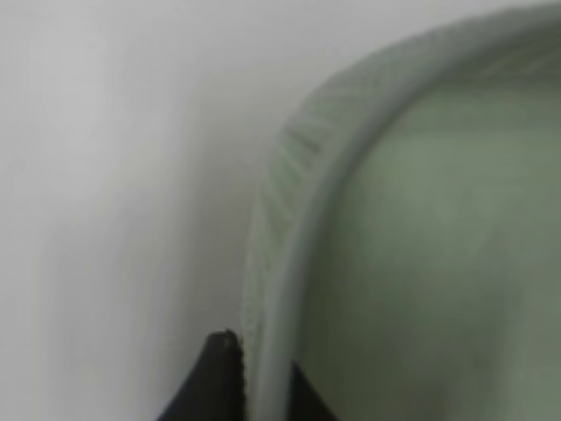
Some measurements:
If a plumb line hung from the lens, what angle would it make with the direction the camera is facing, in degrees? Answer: 11 degrees.
